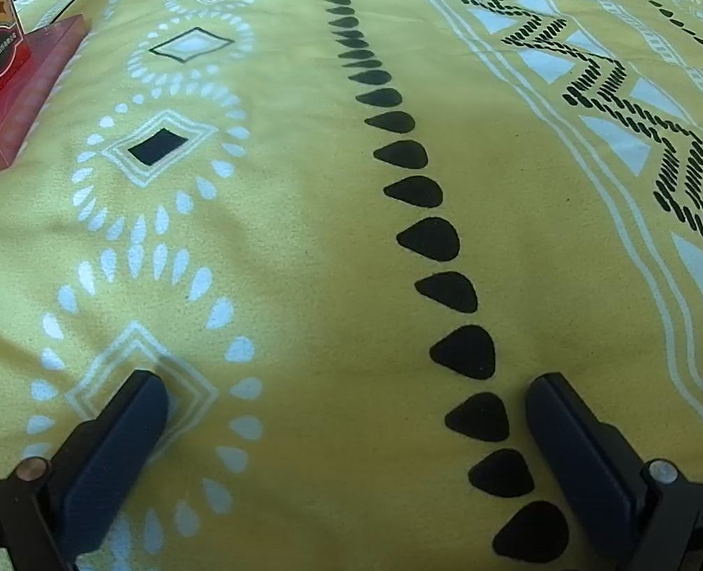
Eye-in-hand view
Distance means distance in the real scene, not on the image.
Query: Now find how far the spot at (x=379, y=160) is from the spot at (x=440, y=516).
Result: I'd say 0.116 m.
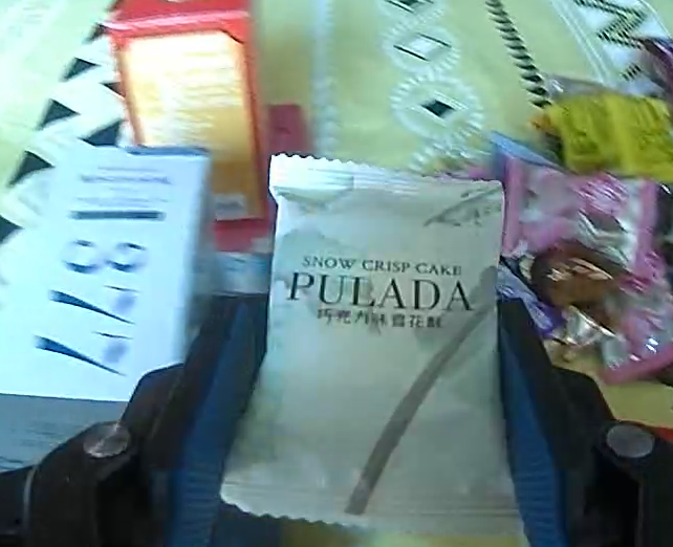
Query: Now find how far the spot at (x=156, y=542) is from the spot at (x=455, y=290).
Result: I'd say 0.067 m.
